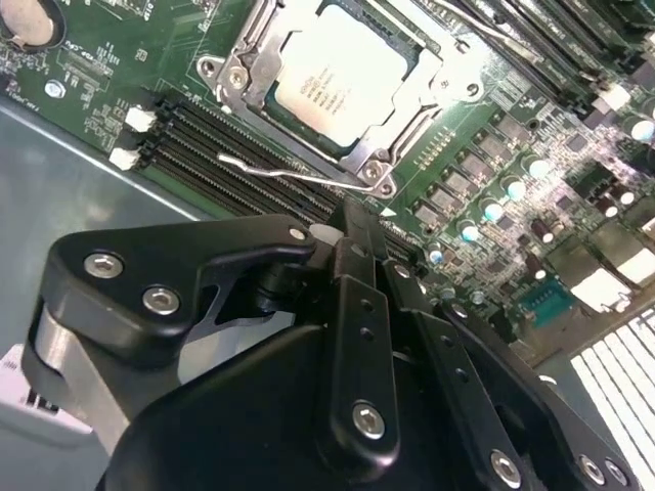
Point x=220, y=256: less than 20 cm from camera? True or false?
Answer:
True.
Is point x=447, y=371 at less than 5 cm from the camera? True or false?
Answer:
False.
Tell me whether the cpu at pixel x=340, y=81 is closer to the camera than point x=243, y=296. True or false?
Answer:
False.
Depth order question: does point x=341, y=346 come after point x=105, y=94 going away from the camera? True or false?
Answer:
False.
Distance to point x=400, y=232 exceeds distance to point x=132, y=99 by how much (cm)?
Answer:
3.0
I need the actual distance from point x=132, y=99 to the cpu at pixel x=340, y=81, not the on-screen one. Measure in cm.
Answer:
9.3
